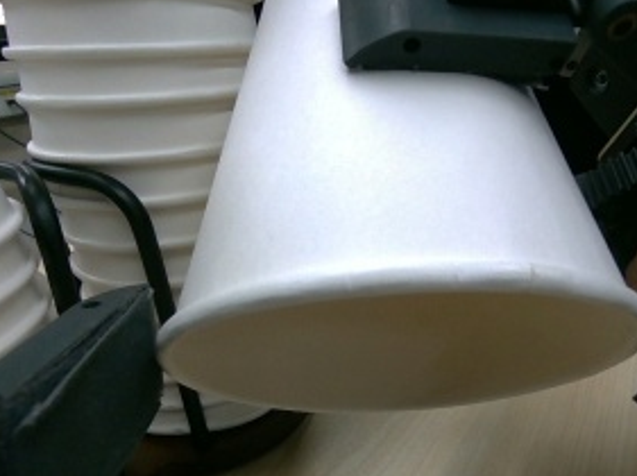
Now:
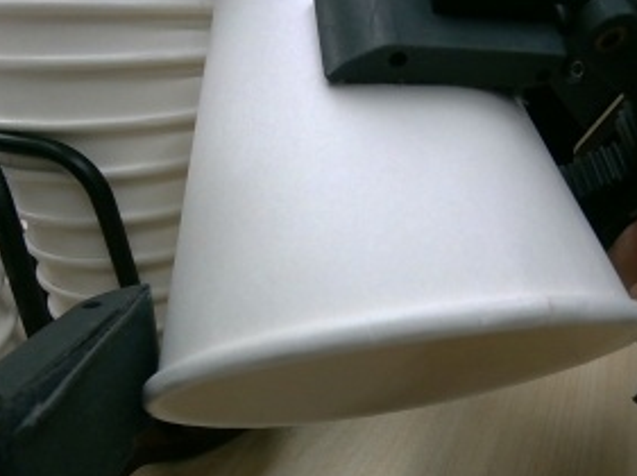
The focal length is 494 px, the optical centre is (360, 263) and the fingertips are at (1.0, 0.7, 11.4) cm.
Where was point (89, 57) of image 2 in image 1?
[134, 97]
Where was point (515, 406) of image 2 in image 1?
[543, 436]
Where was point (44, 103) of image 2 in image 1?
[92, 138]
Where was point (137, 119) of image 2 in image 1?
[175, 151]
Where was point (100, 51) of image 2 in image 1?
[144, 91]
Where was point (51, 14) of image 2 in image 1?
[101, 60]
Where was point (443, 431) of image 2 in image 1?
[468, 458]
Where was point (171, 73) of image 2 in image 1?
[207, 109]
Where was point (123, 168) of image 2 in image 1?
[160, 198]
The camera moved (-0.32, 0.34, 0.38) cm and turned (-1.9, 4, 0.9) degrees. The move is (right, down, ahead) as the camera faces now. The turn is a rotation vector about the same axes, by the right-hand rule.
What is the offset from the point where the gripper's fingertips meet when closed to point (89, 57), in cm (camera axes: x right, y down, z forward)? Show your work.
In image 1: (134, 97)
Lens distortion: small
Corrected for the turn = (134, 97) rotated by (1.9, -4, -0.9) degrees = (85, 76)
Disparity in y = 76 - 57 = 19 px
Pixels from centre = 76 - 263 = -187 px
Depth = (focal length * move down - pixels from centre * move ahead) / disparity = (494 * 0.34 - (-187) * 0.38) / 19 = (167.96 - (-71.06)) / 19 = 239.02 / 19 = 12.6 cm
Right of the camera = (x - centre x) * depth / focal length = (89 - 360) * 12.6 / 494 = -6.9 cm
Down from the camera = (y - centre y) * depth / focal length = (57 - 263) * 12.6 / 494 = -5.3 cm
Offset = (right, down, depth) - fingertips = (-6.9, -5.3, 12.6) - (1.0, 0.7, 11.4) = (-7.9, -6.0, 1.2) cm
Is that point where the fingertips would close? no
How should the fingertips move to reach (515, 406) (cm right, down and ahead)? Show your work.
In image 1: (543, 436)
Lens distortion: small
Corrected for the turn = (543, 436) rotated by (1.9, -4, -0.9) degrees = (505, 412)
Disparity in x = 505 - 515 = -10 px
Pixels from centre = 505 - 360 = 145 px
Depth = (focal length * move right - pixels from centre * move ahead) / disparity = (494 * (-0.32) - 145 * 0.38) / (-10) = (-158.08 - 55.1) / (-10) = -213.18 / (-10) = 21.3 cm
Right of the camera = (x - centre x) * depth / focal length = (515 - 360) * 21.3 / 494 = 6.7 cm
Down from the camera = (y - centre y) * depth / focal length = (406 - 263) * 21.3 / 494 = 6.2 cm
Offset = (right, down, depth) - fingertips = (6.7, 6.2, 21.3) - (1.0, 0.7, 11.4) = (5.7, 5.5, 9.9) cm
Is that point where the fingertips would close? no
